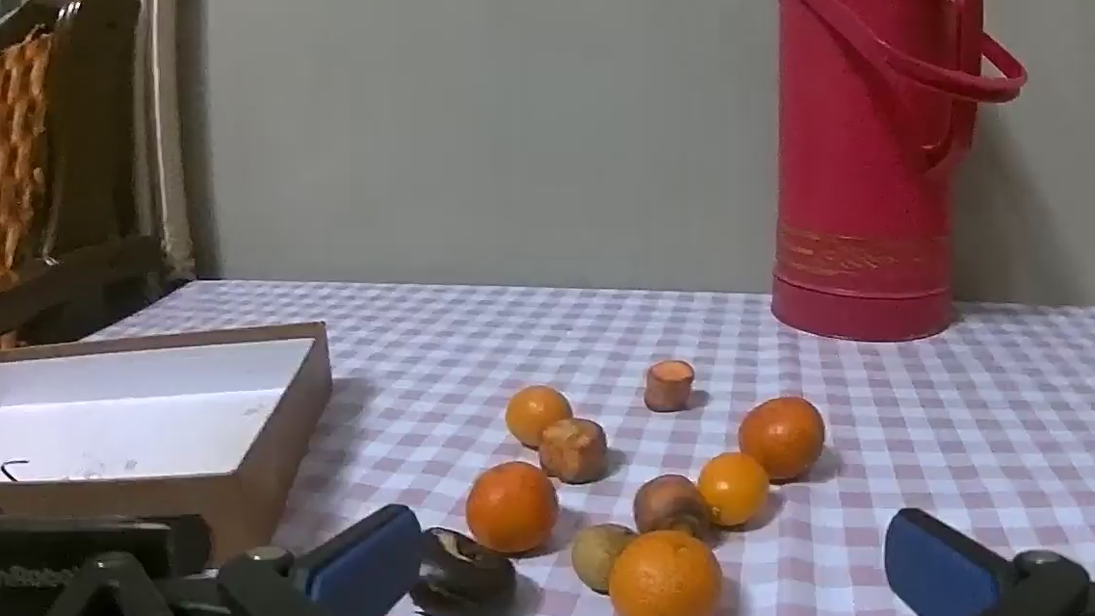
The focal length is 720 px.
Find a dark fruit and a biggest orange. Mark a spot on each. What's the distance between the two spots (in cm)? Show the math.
Dark fruit: at (467, 587), depth ≈ 23.1 cm
Biggest orange: at (664, 578), depth ≈ 22.6 cm
Difference in the image plane ≈ 6.8 cm
Depth difference = 23.1 − 22.6 = 0.5 cm
Distance = √(difference in the image plane² + depth difference²) = √(6.8² + 0.5²) = 6.8 cm
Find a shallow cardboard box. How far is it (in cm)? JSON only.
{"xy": [178, 422], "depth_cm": 38.2}
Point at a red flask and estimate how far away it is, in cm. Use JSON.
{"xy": [905, 100], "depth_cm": 47.0}
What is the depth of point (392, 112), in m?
0.699
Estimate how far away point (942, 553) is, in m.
0.109
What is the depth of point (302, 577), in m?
0.090
